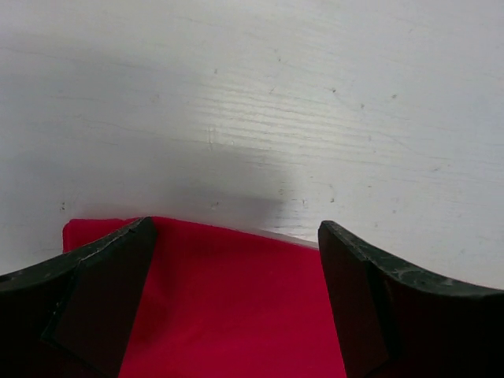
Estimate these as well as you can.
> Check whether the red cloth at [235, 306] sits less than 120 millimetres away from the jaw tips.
Yes
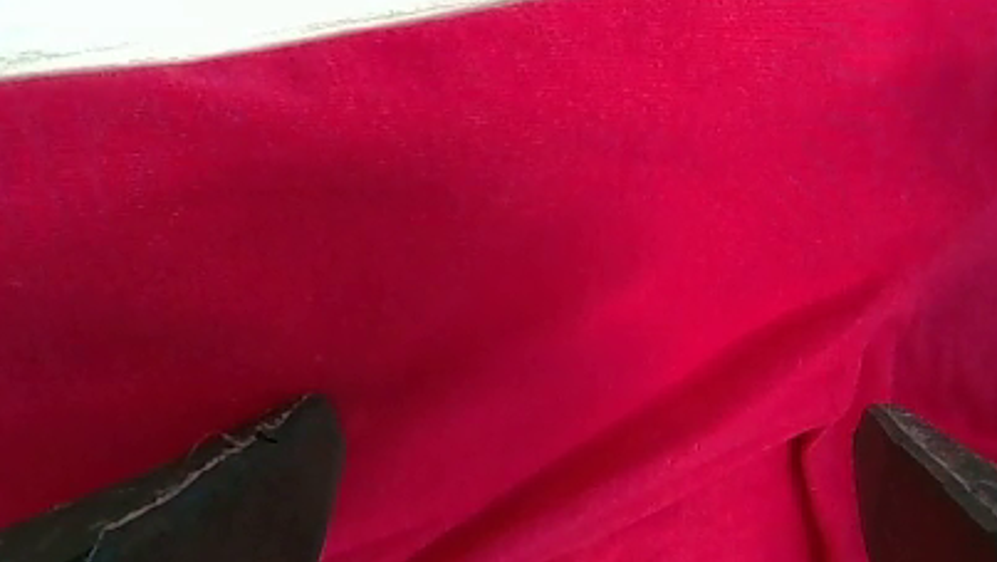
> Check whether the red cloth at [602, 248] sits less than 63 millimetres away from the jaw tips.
Yes
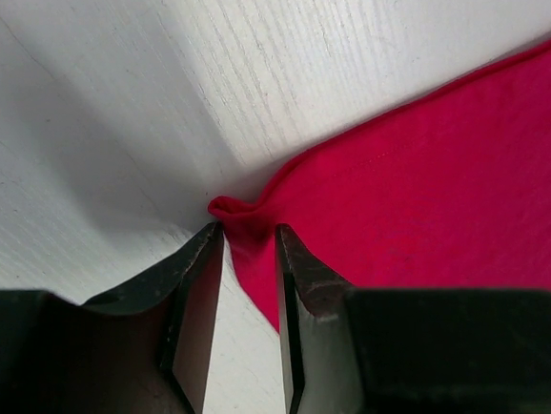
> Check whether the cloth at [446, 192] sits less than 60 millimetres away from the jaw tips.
No
